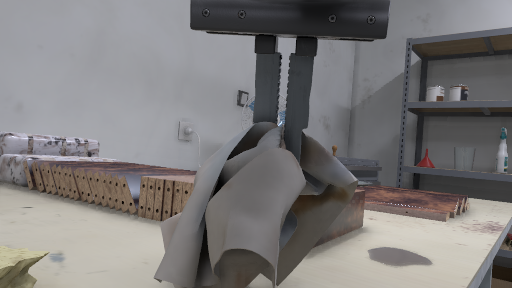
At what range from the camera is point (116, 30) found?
1.421 meters

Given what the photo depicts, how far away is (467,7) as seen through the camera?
8.849 ft

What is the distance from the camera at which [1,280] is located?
0.215m

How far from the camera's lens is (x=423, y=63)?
2.844 m

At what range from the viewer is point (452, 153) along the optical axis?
269.4cm

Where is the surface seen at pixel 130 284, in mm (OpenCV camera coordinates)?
(-97, 108, 286)

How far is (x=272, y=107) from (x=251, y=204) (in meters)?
0.086

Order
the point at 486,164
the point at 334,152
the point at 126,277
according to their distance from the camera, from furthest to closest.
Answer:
the point at 486,164 > the point at 334,152 > the point at 126,277

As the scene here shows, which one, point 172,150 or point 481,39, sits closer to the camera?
point 172,150

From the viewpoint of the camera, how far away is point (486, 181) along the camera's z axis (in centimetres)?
255.6

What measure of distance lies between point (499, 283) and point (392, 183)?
995 mm

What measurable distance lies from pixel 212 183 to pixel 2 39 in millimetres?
1238

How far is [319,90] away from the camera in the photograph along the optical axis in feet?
8.961

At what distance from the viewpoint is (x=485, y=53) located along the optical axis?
8.521ft

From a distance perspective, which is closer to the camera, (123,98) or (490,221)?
(490,221)

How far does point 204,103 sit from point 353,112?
174.1 cm

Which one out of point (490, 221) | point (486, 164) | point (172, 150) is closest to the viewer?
point (490, 221)

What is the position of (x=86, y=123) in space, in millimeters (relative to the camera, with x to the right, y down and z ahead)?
(-614, -74, 1346)

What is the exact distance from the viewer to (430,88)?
247.8cm

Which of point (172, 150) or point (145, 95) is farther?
point (172, 150)

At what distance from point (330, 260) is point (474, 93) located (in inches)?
107.05

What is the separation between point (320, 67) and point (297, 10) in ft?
8.551

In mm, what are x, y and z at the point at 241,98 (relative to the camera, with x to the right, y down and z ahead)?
(-78, -246, 2009)
